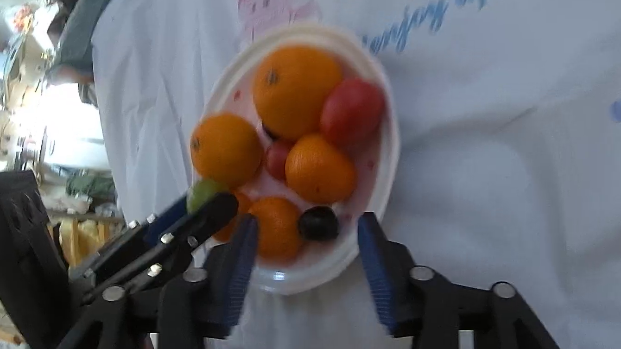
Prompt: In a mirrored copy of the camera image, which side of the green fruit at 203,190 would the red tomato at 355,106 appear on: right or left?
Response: left

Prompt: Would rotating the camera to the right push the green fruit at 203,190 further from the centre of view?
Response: yes

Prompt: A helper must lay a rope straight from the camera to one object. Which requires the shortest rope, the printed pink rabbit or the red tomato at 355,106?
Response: the red tomato

